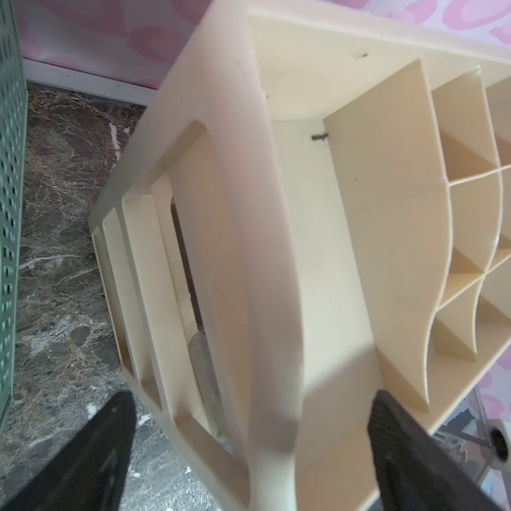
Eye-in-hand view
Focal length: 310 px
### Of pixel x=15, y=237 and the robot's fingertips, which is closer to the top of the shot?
pixel x=15, y=237

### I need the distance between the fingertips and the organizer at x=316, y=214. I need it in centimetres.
8.6 centimetres

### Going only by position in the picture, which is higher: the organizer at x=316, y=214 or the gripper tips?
the organizer at x=316, y=214

